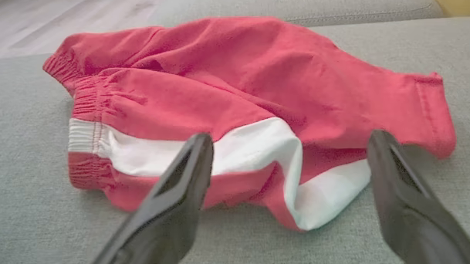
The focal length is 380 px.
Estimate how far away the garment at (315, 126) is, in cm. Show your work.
Physical size ≈ 24.0 cm
Endpoints: (74, 99), (454, 143)
Apparent size = sqrt((454 - 74)^2 + (143 - 99)^2) = 383 px
Depth = focal length * physical size / apparent size = 380 * 24.0 / 383 = 23.8 cm
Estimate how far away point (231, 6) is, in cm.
67.6
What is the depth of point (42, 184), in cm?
25.3
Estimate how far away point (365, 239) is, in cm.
20.3
